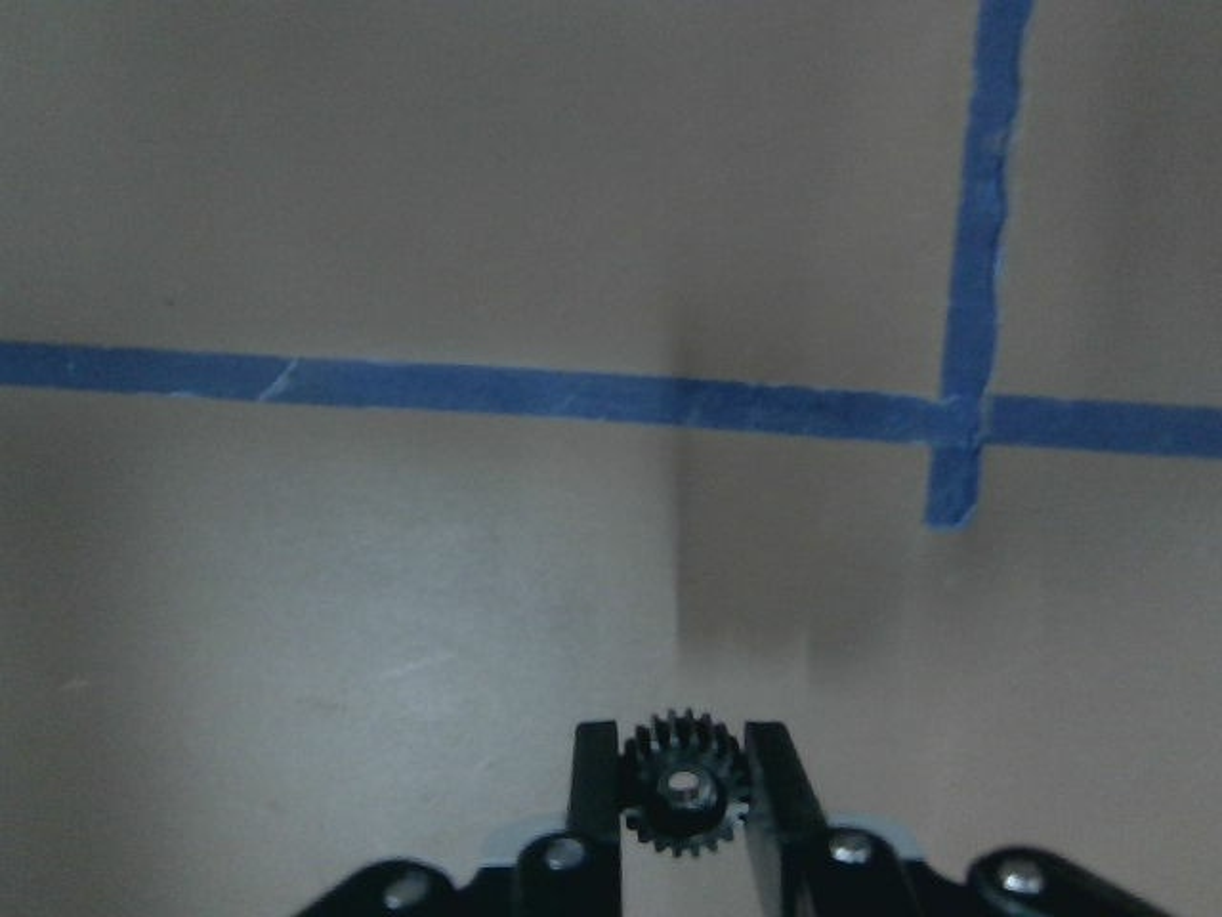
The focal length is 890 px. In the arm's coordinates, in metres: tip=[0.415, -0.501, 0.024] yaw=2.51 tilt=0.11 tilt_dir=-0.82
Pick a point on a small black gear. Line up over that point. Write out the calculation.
Small black gear: pixel (684, 765)
Spot straight below the gripper: (680, 778)
Gap right in the picture ≈ 0.002 m
Gap up in the picture ≈ 0.008 m
Picture right, in the arm's axes = (cos(yaw), sin(yaw)) = (cos(2.51), sin(2.51)) = (-0.807, 0.590)
Picture up, in the arm's axes = (-sin(yaw), cos(yaw)) = (-0.590, -0.807)
Move = gap right × picture right + gap up × picture up = 0.002 × (-0.807, 0.590) + 0.008 × (-0.590, -0.807) = (-0.006, -0.005) m
Goal = tip + move = (0.415, -0.501) + (-0.006, -0.005) = (0.409, -0.506) m
Distance to move = √((-0.006)² + (-0.005)²) = 0.008 m
Lined up to begin with (within 0.02 m)? 0.008 < 0.02, so yes
